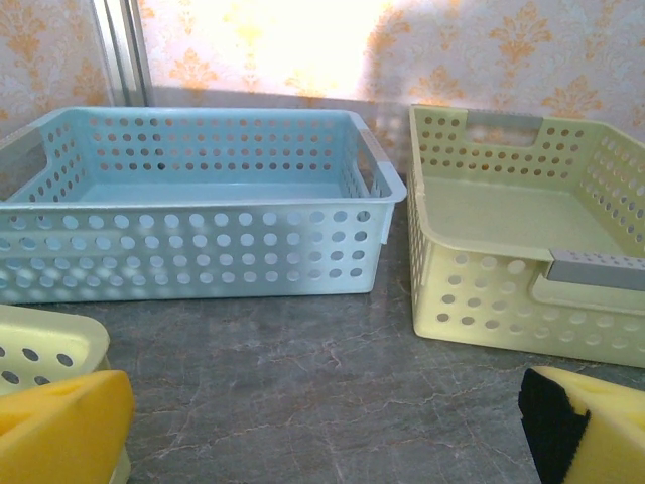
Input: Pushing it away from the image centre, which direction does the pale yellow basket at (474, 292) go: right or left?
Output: right
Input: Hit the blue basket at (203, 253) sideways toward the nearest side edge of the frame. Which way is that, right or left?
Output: left
